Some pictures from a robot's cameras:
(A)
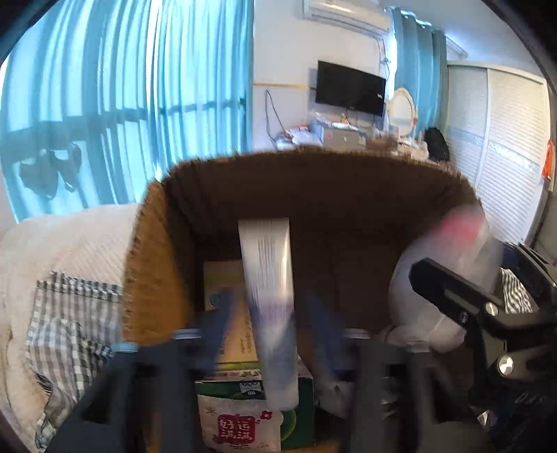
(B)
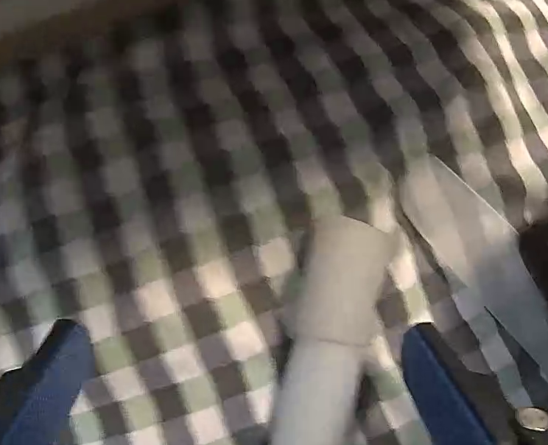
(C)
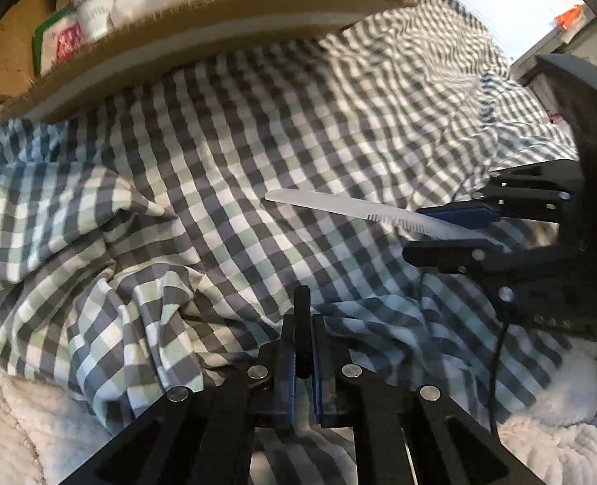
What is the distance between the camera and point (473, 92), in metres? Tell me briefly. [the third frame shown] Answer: About 0.254m.
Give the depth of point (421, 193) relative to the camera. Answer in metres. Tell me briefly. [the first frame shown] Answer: Close to 0.168m.
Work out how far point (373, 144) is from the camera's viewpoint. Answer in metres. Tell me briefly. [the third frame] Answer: Estimated at 0.207m.
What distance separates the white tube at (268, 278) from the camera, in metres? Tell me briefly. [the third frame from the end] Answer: The camera is 0.098m from the white tube at (268, 278).
